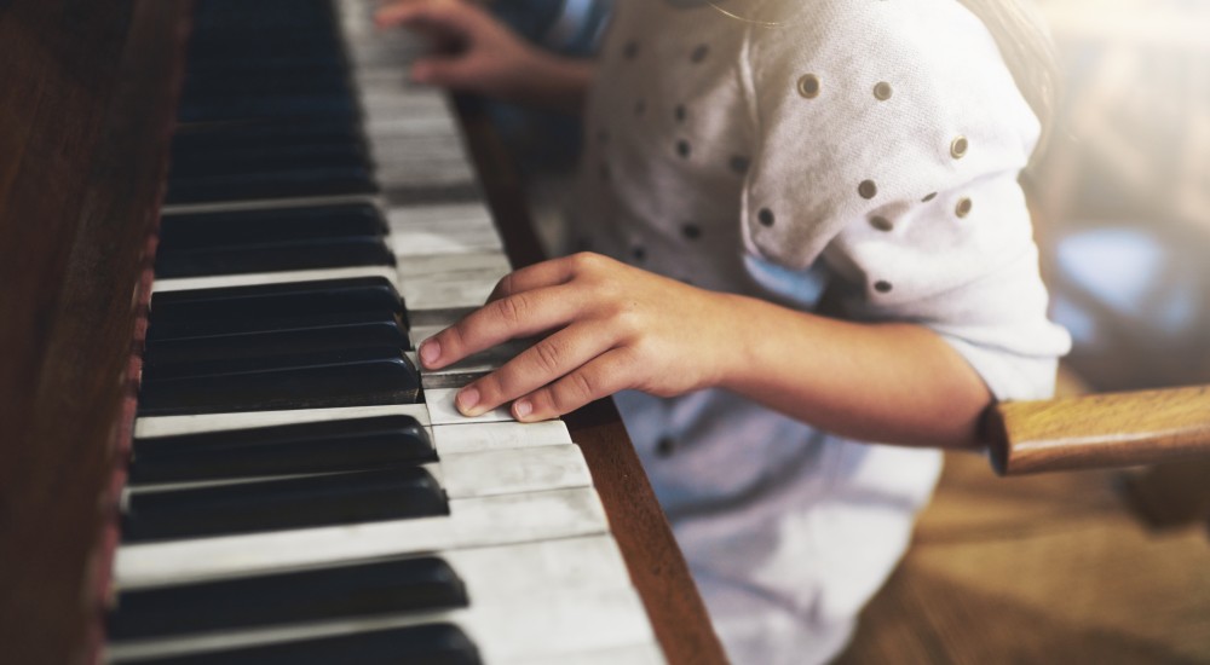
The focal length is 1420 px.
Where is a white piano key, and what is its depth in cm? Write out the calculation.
Location: (368, 538)
Endpoints: (114, 571), (600, 509)
Size in the image = √((600 − 114)² + (571 − 509)²) = 490 px
Real size ≈ 13.8 cm
Distance = focal length × real size ÷ size in the image = 1420 × 13.8 ÷ 490 = 40.0 cm
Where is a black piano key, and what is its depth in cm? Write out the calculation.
Location: (288, 597)
Endpoints: (109, 617), (460, 580)
Size in the image = √((460 − 109)² + (617 − 580)²) = 353 px
Real size ≈ 9.5 cm
Distance = focal length × real size ÷ size in the image = 1420 × 9.5 ÷ 353 = 38.2 cm
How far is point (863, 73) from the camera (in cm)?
46.3
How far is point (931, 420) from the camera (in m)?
0.52
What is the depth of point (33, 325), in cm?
41.2
